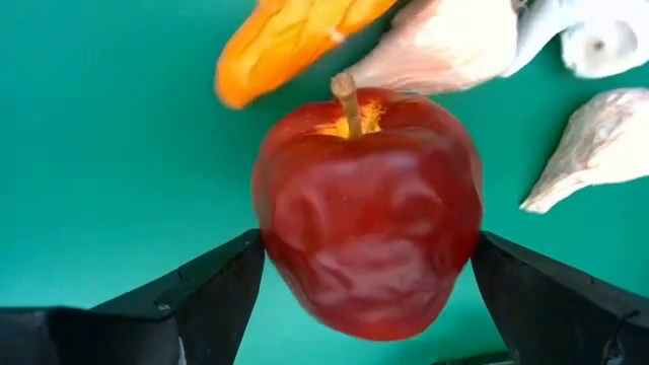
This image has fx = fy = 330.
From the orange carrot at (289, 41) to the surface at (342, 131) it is 5.3 centimetres.
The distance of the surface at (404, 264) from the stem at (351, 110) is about 4.3 centimetres.
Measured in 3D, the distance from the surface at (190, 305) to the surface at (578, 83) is 21.7 centimetres.
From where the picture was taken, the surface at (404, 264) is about 8.2 centimetres away.
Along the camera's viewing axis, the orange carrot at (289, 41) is 12.2 centimetres out.
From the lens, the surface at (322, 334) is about 22.2 centimetres away.
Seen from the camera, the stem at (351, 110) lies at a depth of 9.0 centimetres.
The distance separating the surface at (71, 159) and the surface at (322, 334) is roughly 17.6 centimetres.
